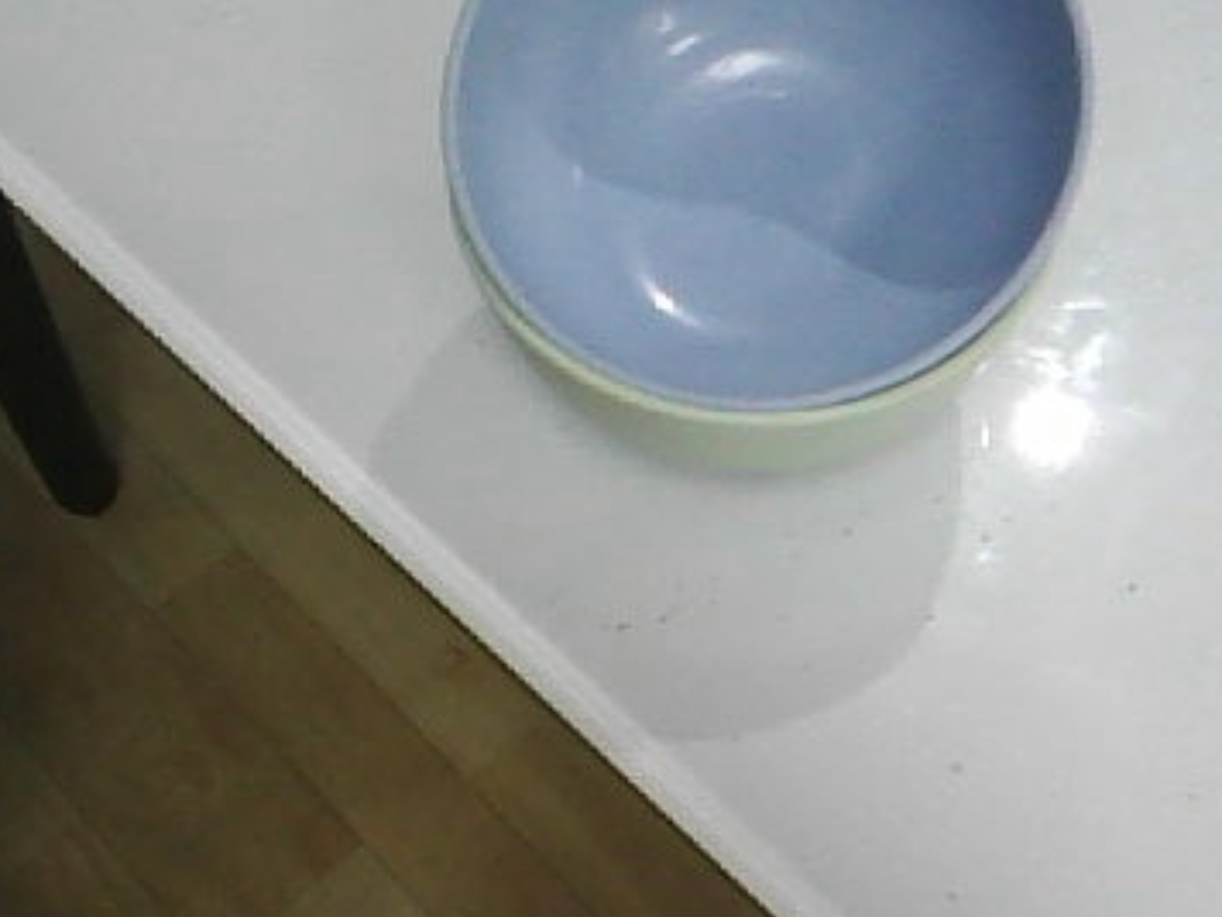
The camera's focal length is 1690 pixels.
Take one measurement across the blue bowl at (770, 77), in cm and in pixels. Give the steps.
Actual size ≈ 13.2 cm
Edges: (444, 125), (1079, 125)
Size in pixels = 1079 − 444 = 635 px
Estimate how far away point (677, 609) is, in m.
0.39
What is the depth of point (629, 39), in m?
0.40
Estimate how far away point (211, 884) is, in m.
1.10
